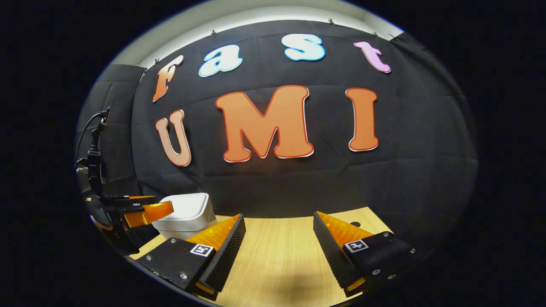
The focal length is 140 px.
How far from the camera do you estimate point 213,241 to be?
7.9cm

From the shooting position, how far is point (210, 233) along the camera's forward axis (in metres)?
0.091

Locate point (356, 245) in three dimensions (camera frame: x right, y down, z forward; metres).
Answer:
(0.052, 0.063, 0.058)

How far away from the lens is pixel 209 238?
0.270ft

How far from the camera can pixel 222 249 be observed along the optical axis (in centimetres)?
7.0

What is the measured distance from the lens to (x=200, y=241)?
0.242 ft

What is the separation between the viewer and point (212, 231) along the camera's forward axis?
9.4 centimetres

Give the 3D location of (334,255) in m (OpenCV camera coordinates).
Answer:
(0.041, 0.077, 0.066)

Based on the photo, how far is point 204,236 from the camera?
0.084 m

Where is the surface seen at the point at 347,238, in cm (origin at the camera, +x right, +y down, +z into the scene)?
(5.4, 6.8, 7.4)

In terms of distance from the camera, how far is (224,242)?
0.260 feet

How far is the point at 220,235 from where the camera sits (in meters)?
0.090
